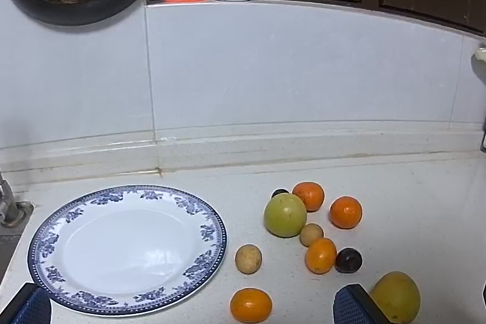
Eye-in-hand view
Does dragging the blue-patterned white plate at (129, 249) rightward take it away from the middle of the image?
(A) no
(B) yes
-> A
Trimming one side off the image so that the blue-patterned white plate at (129, 249) is cut out, which side goes, the left or right?
(A) left
(B) right
-> A
